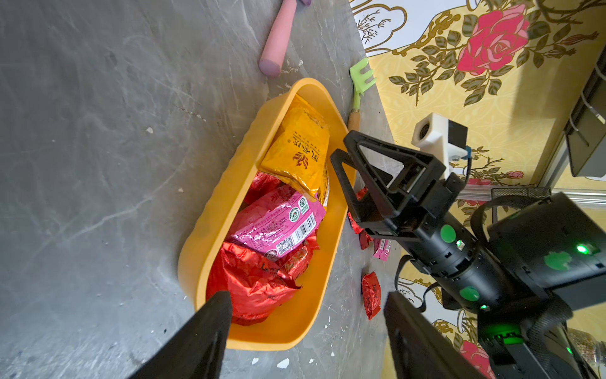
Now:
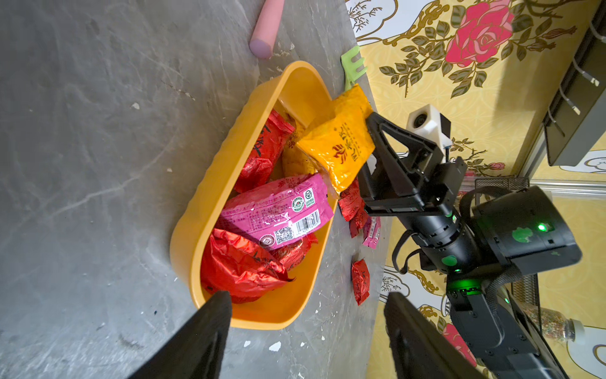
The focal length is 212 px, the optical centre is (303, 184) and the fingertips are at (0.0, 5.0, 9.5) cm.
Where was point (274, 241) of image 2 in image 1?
[277, 253]
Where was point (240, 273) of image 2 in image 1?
[251, 285]
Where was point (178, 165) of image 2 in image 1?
[189, 184]
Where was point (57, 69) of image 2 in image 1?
[78, 100]
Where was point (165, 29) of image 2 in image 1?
[178, 55]
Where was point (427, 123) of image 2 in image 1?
[429, 134]
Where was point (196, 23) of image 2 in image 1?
[208, 47]
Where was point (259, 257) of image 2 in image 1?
[266, 268]
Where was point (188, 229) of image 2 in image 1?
[196, 246]
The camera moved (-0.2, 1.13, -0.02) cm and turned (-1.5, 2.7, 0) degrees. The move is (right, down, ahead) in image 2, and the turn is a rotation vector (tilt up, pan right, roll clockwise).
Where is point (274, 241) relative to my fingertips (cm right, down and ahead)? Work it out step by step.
In image 1: (277, 253)
Lens distortion: small, but non-square pixels can throw off triangulation
Estimated depth ≈ 20.1 cm
Right of the camera ≈ -2.8 cm
Down from the camera ≈ 5.1 cm
Offset = (right, down, depth) − fingertips = (-2.8, 5.1, 20.1) − (0.0, 5.0, 9.5) = (-2.8, 0.1, 10.6) cm
Between the fingers? no
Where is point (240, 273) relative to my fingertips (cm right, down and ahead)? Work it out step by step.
In image 1: (251, 285)
Lens distortion: small, but non-square pixels can throw off triangulation
Estimated depth ≈ 16.8 cm
Right of the camera ≈ -5.1 cm
Down from the camera ≈ 6.7 cm
Offset = (right, down, depth) − fingertips = (-5.1, 6.7, 16.8) − (0.0, 5.0, 9.5) = (-5.1, 1.7, 7.3) cm
Between the fingers? no
